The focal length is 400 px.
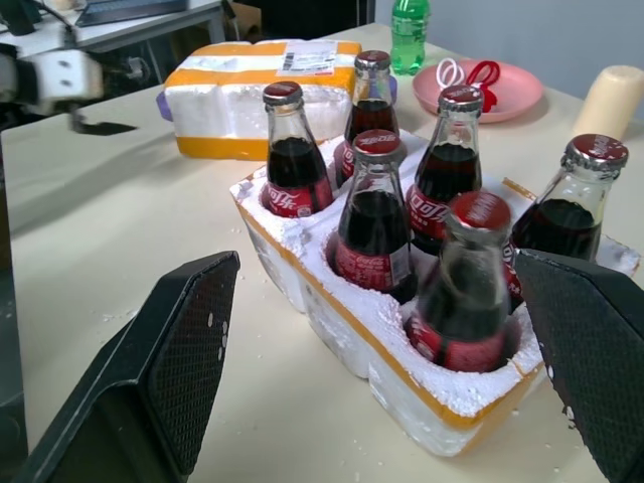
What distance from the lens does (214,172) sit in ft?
1.775

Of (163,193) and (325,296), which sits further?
(163,193)

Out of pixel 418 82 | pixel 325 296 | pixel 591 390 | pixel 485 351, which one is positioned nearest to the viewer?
pixel 591 390

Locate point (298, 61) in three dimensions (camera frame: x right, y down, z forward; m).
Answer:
(-0.026, -0.242, 0.532)

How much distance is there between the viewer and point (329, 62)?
52.5cm

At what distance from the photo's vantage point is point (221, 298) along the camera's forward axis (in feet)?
0.280

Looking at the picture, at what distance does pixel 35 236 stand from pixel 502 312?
50.6 cm

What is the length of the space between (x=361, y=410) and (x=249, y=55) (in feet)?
1.595

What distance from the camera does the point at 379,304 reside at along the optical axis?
24.3 cm

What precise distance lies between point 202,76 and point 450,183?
1.219ft

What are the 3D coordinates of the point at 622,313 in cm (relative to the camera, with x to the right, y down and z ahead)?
(5.0, 1.2, 6.5)

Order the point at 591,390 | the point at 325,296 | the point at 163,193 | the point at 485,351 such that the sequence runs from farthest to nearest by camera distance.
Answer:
1. the point at 163,193
2. the point at 325,296
3. the point at 485,351
4. the point at 591,390

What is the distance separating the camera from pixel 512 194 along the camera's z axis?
0.303 metres

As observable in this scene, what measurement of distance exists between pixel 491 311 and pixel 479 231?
4.9 cm

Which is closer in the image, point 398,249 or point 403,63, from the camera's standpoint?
point 398,249

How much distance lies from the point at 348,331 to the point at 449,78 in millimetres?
536

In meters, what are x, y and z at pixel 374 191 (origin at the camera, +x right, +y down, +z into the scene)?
(0.033, -0.029, 0.231)

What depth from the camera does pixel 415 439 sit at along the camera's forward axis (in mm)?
265

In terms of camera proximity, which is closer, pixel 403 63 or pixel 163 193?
pixel 163 193

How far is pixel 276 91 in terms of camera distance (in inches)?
10.67

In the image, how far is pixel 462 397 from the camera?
19.6 centimetres

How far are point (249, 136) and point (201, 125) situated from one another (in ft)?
0.206

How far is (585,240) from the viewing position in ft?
0.745
